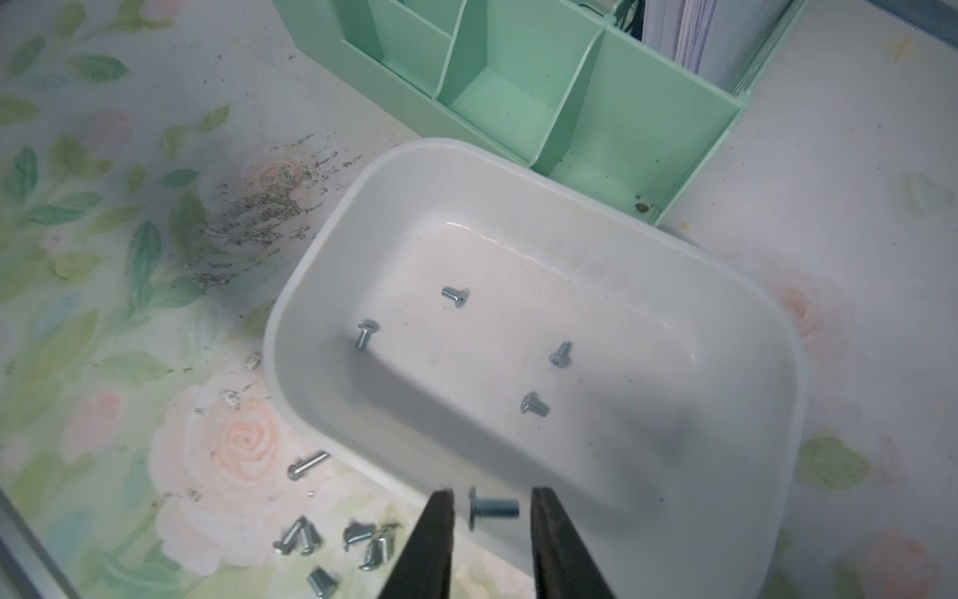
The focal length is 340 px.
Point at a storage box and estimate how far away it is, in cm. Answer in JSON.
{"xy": [321, 311], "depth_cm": 19.6}
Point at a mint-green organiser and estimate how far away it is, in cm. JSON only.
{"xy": [518, 77], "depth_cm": 24.2}
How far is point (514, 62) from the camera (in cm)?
23.3
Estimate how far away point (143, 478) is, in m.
0.208
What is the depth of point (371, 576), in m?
0.196
